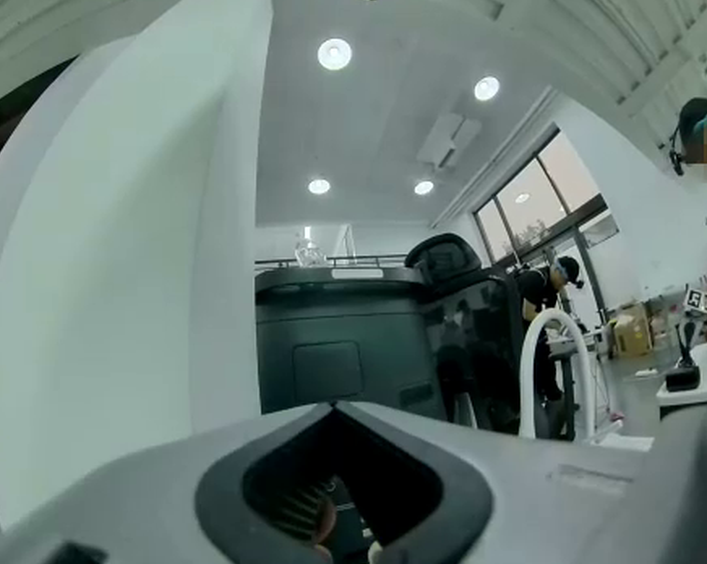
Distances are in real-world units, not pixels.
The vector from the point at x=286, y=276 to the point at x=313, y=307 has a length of 10.1 cm.
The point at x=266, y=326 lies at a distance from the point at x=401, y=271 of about 38.5 cm.
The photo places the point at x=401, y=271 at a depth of 67.9 cm.
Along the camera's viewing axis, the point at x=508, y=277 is 73.0 cm out.
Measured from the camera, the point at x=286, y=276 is 53.2 cm away.
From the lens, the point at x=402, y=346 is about 63.6 cm away.
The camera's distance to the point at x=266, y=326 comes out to 53.3 cm.
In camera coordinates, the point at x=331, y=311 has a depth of 58.5 cm.
